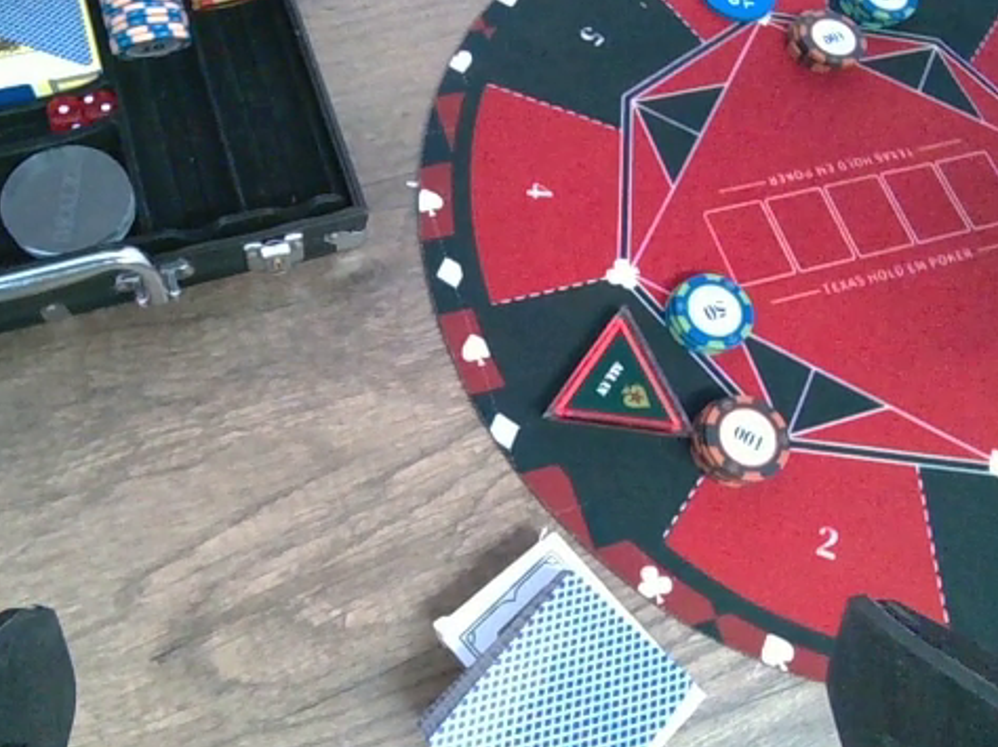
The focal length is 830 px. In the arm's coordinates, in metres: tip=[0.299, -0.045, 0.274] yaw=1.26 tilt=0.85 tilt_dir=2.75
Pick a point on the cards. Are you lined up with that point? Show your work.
Cards: at (561, 714)
Where the gripper would land if it went straight down: (393, 693)
Gap right in the picture ≈ 0.062 m
Gap up in the picture ≈ -0.009 m
Picture right, in the arm's axes = (cos(yaw), sin(yaw)) = (cos(1.26), sin(1.26)) = (0.306, 0.952)
Picture up, in the arm's axes = (-sin(yaw), cos(yaw)) = (-0.952, 0.306)
Move = gap right × picture right + gap up × picture up = 0.062 × (0.306, 0.952) + (-0.009) × (-0.952, 0.306) = (0.028, 0.056) m
Goal = tip + move = (0.299, -0.045) + (0.028, 0.056) = (0.327, 0.011) m
Distance to move = √(0.028² + 0.056²) = 0.063 m
Lined up (within 0.02 m)? 0.063 ≥ 0.02, so no
